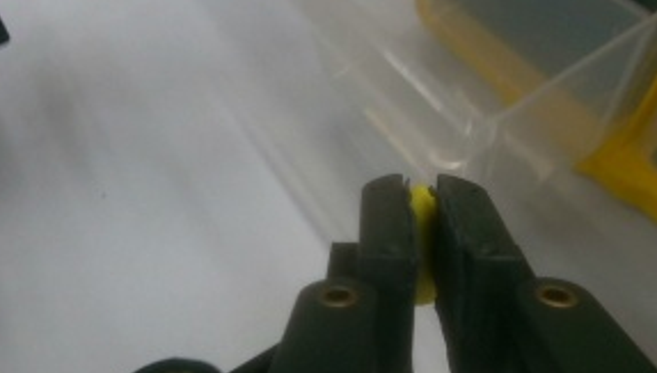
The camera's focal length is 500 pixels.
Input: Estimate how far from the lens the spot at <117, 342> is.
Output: I'd estimate 0.225 m.
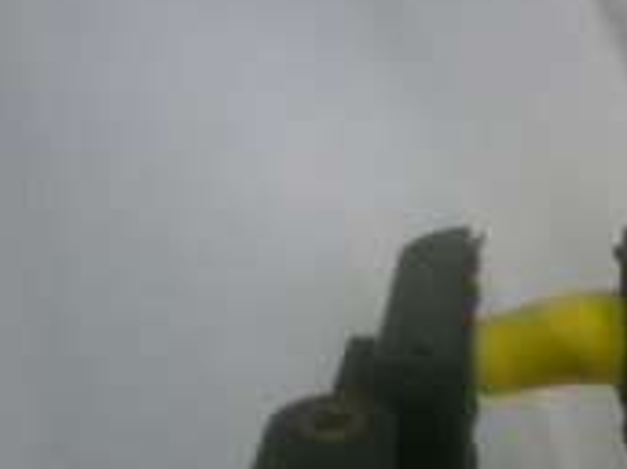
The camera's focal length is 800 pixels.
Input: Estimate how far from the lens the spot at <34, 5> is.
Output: I'd estimate 0.190 m.
